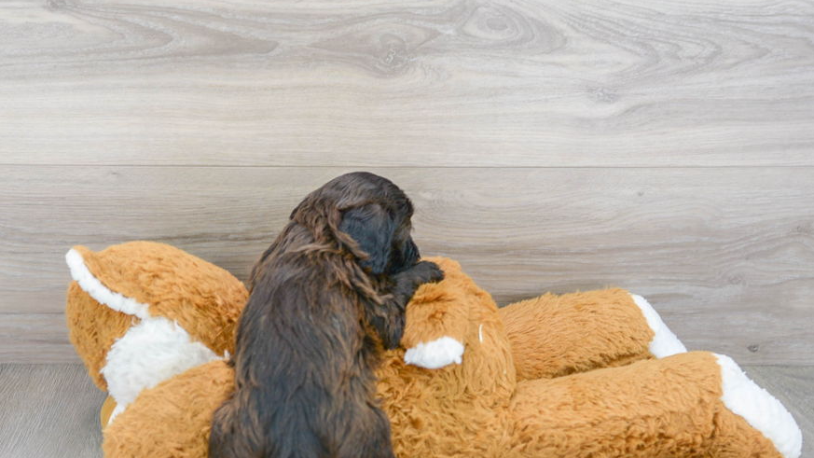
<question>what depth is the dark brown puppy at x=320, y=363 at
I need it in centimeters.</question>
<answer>It's about 65 cm away.</answer>
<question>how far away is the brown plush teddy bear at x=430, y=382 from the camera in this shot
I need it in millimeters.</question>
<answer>I'd estimate 712 mm.</answer>
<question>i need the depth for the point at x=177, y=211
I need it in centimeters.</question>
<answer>Estimated at 85 cm.</answer>
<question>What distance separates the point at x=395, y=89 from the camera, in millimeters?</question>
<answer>Roughly 817 mm from the viewpoint.</answer>
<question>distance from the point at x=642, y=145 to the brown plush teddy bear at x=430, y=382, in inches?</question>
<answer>Estimated: 13 in.</answer>
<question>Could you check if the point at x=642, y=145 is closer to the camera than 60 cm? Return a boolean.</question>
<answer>False</answer>
